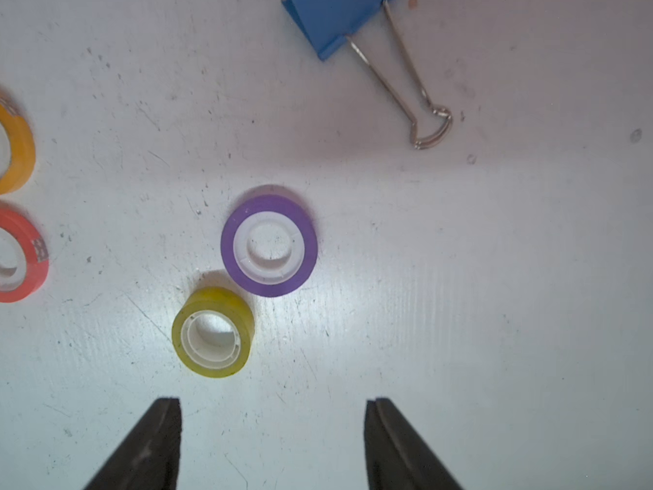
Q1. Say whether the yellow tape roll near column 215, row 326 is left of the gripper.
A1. yep

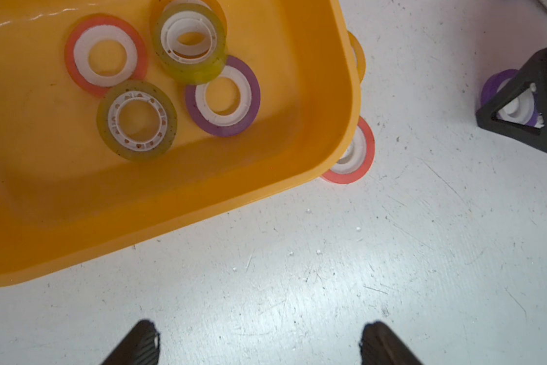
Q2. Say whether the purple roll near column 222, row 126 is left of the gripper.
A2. yep

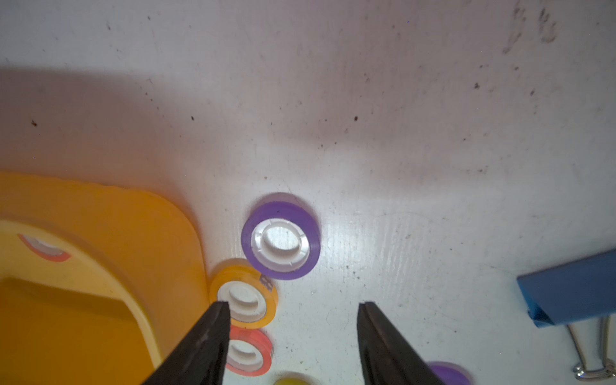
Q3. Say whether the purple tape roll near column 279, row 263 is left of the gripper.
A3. yep

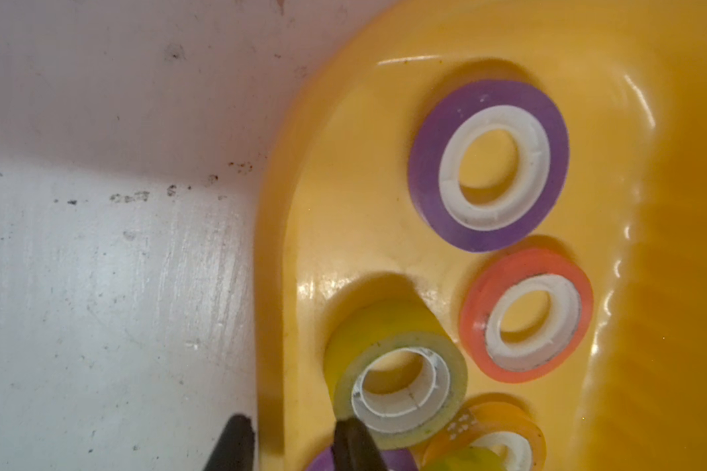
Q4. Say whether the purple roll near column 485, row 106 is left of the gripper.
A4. nope

